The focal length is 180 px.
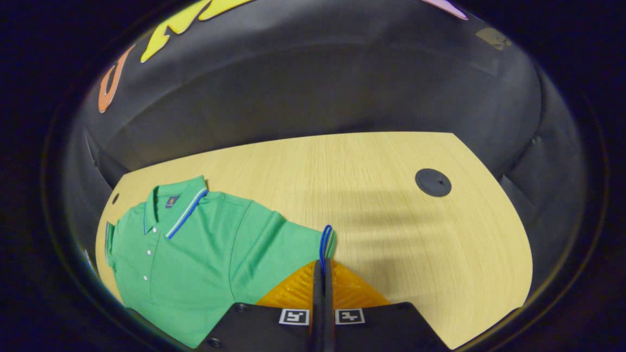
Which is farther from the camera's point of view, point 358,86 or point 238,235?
point 358,86

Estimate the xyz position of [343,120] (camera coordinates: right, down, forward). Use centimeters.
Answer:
(5.6, -11.8, 30.4)

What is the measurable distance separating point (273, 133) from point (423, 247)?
12.77 inches

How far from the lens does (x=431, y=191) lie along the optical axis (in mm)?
189

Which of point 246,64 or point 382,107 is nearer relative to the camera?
point 246,64

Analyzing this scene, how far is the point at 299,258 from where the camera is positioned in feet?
0.497

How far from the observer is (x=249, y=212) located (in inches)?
7.95

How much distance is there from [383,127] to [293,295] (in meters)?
0.337

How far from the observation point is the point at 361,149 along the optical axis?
0.275m

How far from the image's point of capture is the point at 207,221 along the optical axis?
7.72 inches

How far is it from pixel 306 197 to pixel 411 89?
0.272m

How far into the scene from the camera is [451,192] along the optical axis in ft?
0.592

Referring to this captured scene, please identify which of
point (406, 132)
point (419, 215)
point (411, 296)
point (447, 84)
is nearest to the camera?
point (411, 296)

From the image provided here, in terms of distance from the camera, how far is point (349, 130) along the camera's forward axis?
0.324 m

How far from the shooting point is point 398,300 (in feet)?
0.329

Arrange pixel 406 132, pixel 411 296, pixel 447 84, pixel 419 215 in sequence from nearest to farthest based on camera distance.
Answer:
pixel 411 296 < pixel 419 215 < pixel 447 84 < pixel 406 132

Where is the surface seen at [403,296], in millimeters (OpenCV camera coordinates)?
(78, 120, 102)

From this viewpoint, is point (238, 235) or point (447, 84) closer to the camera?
point (238, 235)

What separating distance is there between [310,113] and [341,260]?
0.266m

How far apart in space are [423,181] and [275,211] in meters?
0.198

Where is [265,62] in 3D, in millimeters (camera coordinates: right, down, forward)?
(-77, -204, 210)

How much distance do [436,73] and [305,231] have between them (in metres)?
0.355

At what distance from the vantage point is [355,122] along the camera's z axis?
0.308 metres
